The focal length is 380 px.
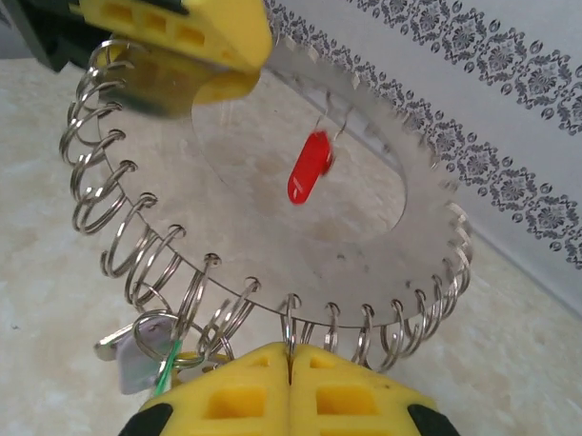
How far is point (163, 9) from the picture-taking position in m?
0.12

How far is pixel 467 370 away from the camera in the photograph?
37.6cm

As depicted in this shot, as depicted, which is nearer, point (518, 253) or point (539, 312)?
point (539, 312)

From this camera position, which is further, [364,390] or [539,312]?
[539,312]

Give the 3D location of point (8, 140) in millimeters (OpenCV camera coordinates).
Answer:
(-326, -90, 428)

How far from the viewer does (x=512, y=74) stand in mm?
487

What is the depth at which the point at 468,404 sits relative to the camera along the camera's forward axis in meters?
0.35

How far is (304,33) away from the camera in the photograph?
28.07 inches

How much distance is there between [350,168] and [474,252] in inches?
8.50

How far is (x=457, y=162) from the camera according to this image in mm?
571

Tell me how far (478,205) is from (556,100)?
0.558 ft

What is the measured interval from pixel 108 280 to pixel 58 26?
0.820 feet

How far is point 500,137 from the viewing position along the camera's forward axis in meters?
0.52

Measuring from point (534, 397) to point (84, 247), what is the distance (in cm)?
47.3

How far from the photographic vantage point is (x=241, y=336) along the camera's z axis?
33.6cm

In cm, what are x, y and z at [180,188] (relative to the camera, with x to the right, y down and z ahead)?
(-3.2, -0.8, 10.8)

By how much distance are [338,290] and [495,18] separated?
1.738ft

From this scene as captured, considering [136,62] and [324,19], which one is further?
[324,19]

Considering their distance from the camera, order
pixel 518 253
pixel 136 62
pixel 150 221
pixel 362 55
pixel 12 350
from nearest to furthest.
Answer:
pixel 150 221 < pixel 136 62 < pixel 12 350 < pixel 518 253 < pixel 362 55

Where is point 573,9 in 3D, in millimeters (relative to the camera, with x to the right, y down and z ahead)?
(322, -237, 427)

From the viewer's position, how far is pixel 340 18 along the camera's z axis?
2.124 ft

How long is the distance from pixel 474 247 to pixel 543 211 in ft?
0.33

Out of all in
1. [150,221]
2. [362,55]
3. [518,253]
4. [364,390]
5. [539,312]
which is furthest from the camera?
[362,55]
